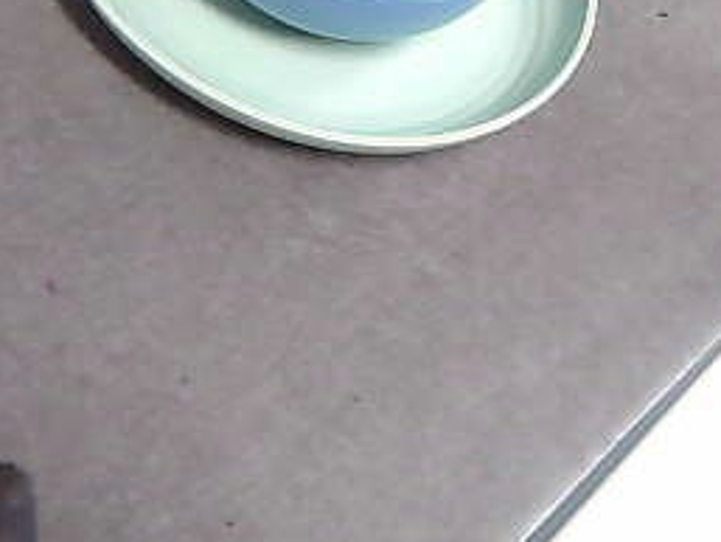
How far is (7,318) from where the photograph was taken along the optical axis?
0.375 metres

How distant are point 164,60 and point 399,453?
0.473 feet

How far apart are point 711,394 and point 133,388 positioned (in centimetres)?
19.0

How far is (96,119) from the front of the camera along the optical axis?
0.415 metres

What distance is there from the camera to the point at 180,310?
39.1 cm

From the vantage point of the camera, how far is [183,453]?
0.370 meters

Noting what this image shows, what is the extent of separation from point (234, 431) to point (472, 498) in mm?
73

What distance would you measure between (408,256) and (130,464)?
112 millimetres

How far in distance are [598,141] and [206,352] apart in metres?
0.173

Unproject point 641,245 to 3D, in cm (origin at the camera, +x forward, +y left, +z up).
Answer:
(45.0, -10.0, 0.9)

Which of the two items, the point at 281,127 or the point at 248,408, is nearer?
the point at 248,408

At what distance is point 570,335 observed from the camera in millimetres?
422

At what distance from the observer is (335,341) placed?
0.399 metres

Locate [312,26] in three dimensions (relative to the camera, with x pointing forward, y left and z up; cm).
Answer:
(42.6, 1.6, 8.2)

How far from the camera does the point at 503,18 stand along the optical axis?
476 millimetres

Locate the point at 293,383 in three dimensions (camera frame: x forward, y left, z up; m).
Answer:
(0.388, 0.020, -0.033)

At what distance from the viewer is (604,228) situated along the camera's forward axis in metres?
0.449

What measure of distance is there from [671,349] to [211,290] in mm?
156

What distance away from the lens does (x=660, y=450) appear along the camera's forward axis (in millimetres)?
411
